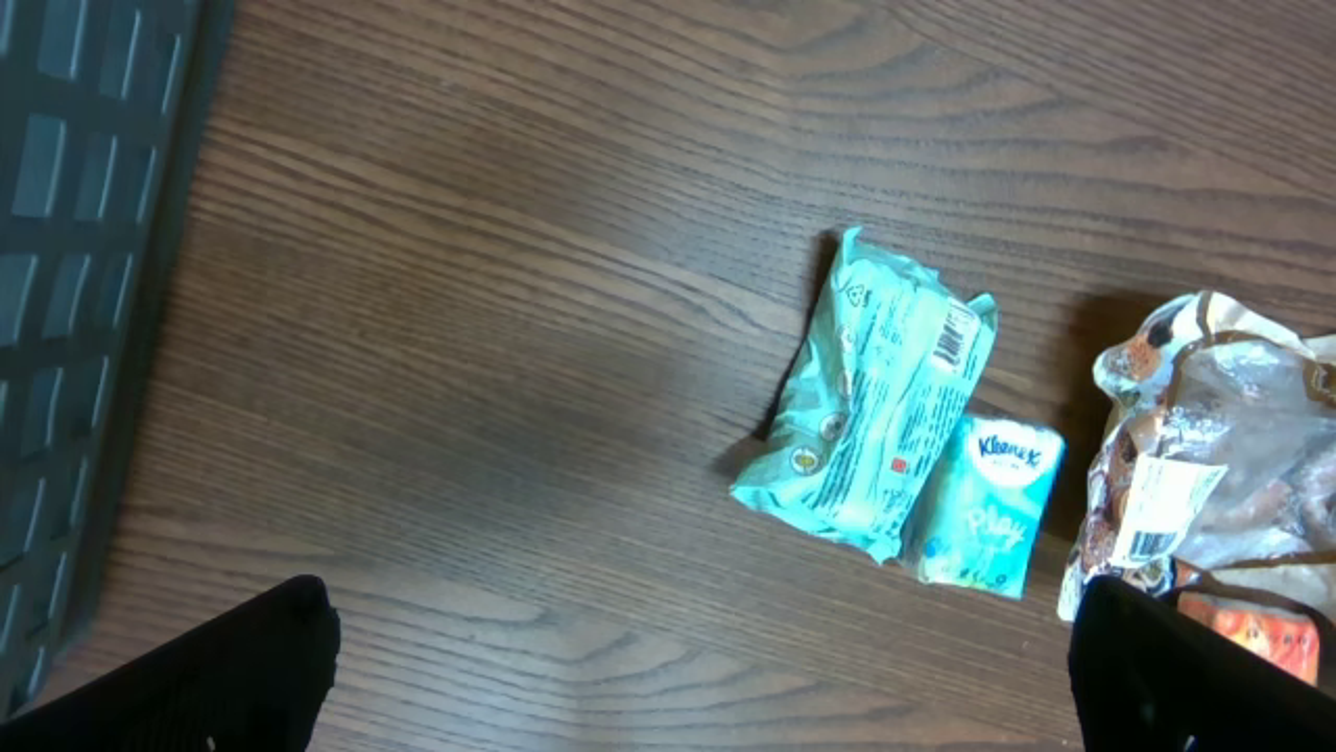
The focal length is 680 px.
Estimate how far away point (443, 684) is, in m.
0.31
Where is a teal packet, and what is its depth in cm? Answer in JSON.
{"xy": [892, 356], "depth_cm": 27.3}
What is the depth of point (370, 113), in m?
0.27
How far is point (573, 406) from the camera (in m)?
0.29
